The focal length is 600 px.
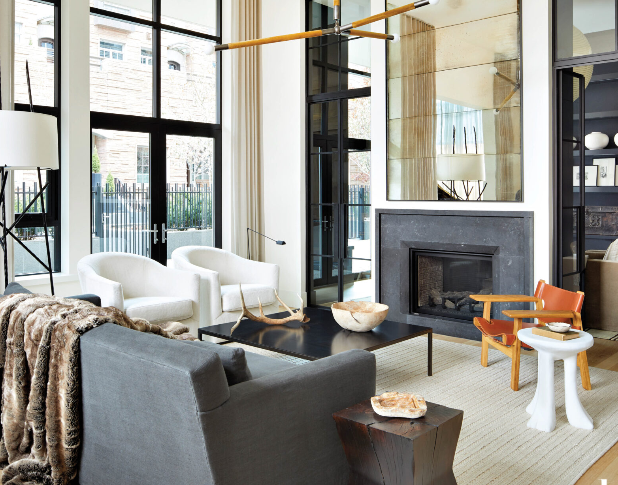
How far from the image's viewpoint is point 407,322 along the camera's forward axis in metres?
5.39

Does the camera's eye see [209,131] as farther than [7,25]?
Yes

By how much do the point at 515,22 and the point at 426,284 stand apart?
232 centimetres

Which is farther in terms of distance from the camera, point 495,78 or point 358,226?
point 358,226

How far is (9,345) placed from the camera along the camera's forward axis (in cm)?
252

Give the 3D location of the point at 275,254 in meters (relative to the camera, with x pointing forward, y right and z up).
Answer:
(6.60, -0.37, -0.13)

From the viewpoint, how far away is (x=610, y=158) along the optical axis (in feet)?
28.3

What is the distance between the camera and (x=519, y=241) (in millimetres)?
4700

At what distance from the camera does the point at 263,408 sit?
6.58 feet

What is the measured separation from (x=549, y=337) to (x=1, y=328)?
2579mm

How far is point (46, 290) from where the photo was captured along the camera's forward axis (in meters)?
5.03

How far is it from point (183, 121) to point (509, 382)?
159 inches

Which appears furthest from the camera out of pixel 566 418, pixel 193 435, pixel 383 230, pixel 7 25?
pixel 383 230

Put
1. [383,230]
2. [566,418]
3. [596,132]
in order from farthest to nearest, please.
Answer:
[596,132], [383,230], [566,418]

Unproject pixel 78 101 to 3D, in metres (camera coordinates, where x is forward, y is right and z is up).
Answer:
(5.19, -1.98, 1.22)

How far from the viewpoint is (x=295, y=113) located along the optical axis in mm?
6266

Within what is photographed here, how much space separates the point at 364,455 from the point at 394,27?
14.1ft

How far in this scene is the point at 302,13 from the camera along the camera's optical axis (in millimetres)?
6191

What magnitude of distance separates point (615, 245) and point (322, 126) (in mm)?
3013

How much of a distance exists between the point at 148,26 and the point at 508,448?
4935 mm

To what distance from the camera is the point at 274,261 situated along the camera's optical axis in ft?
21.7

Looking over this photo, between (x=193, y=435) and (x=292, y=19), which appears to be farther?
(x=292, y=19)

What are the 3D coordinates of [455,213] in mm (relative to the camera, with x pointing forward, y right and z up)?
(5039, 1238, 248)
